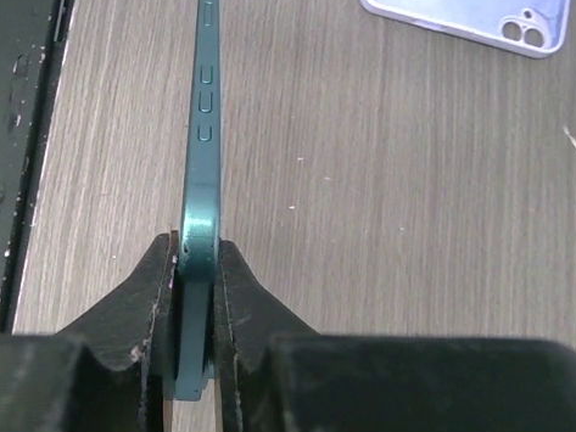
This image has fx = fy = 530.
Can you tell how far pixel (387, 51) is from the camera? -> roughly 39.3 centimetres
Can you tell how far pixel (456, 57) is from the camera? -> roughly 40.3 centimetres
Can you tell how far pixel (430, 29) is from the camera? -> roughly 40.1 centimetres
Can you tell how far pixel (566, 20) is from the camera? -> roughly 41.5 centimetres
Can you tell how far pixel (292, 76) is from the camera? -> roughly 37.6 centimetres
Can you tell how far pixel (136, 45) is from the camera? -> roughly 35.5 centimetres
